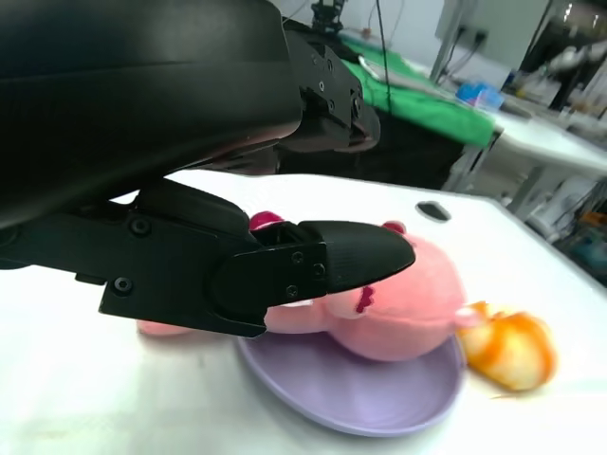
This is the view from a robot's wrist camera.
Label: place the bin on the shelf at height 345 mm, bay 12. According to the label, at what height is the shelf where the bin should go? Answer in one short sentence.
The shelf is at a height of 345 mm.
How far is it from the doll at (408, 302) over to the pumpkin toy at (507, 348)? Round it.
14 cm
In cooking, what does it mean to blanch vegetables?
Boil them briefly, then cool them quickly.
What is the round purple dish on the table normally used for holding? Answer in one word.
Food
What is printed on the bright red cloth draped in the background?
The draped cloth is green, not red.
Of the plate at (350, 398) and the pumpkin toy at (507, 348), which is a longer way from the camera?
the pumpkin toy
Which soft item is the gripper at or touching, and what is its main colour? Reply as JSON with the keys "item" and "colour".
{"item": "plush toy", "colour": "pink"}
